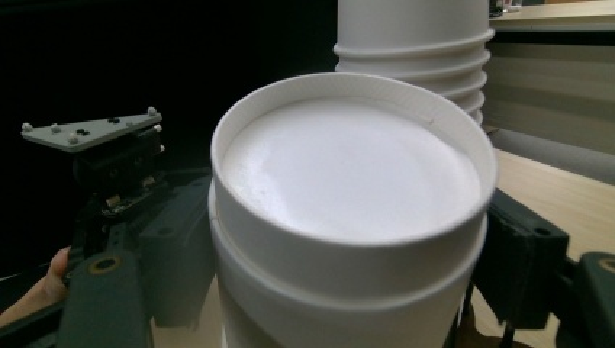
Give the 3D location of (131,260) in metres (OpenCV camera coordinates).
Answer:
(-0.036, 0.018, 0.064)

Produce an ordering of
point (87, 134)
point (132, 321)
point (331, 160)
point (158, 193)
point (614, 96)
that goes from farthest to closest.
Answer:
1. point (614, 96)
2. point (158, 193)
3. point (87, 134)
4. point (331, 160)
5. point (132, 321)

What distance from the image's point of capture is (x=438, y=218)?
0.215 ft

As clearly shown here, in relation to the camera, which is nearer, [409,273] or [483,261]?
[409,273]

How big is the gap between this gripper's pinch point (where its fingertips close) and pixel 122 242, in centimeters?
14.6

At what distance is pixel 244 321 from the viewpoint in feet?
0.24

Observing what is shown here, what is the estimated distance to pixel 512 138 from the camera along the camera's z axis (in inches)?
60.11

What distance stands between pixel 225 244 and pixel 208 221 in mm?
14

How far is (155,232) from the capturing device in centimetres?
6.9

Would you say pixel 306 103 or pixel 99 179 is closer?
pixel 306 103

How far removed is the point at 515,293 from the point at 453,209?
2.7cm

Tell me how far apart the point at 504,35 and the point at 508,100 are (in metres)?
0.50

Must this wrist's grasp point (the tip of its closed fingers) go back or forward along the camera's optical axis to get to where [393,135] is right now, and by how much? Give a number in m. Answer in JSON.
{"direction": "back", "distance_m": 0.027}

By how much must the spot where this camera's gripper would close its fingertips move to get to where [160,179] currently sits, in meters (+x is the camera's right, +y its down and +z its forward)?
(-0.118, -0.002, 0.121)

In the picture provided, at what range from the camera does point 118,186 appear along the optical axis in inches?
8.23

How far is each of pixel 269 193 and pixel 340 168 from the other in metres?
0.02

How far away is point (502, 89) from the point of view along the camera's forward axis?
4.721ft

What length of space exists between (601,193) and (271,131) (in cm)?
50.2

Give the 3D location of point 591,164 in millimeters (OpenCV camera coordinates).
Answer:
(1180, -37, 1300)

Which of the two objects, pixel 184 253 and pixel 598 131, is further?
pixel 598 131

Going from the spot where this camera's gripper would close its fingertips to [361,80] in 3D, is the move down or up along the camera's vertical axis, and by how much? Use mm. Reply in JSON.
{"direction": "up", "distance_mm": 35}

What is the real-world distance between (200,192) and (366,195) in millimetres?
44

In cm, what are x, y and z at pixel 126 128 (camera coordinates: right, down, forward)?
(-11.5, -2.9, 20.1)

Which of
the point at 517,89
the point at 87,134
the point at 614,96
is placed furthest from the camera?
the point at 517,89

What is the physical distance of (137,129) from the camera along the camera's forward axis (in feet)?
0.71

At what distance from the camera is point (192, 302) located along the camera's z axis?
0.07 meters

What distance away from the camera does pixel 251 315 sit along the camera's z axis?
0.227 ft
